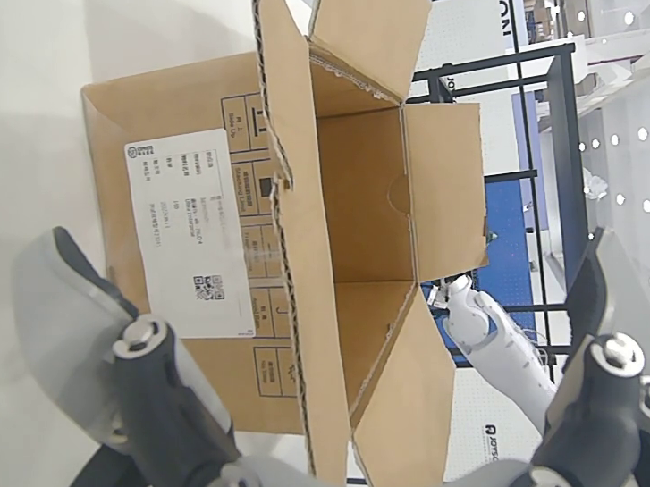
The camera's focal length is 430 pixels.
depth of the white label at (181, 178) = 26.3 cm
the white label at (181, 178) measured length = 12.8 cm
